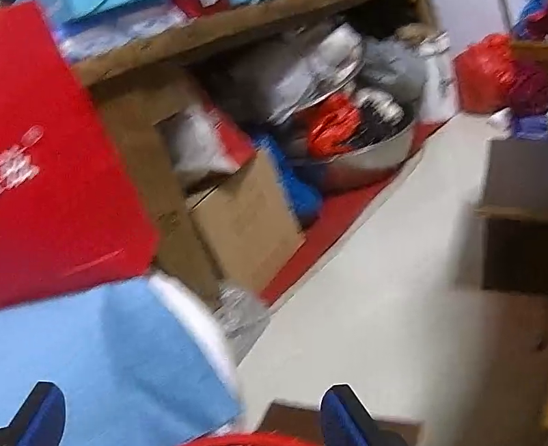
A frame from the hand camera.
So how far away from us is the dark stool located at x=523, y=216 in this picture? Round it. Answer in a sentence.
Measured from the camera, the dark stool located at x=523, y=216 is 69 centimetres away.

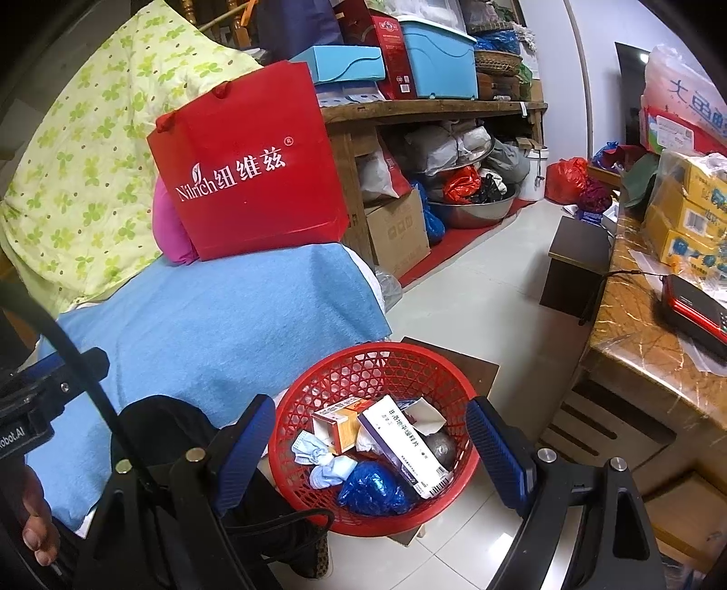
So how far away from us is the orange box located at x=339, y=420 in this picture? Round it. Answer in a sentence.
Measured from the camera, the orange box located at x=339, y=420 is 32 centimetres away.

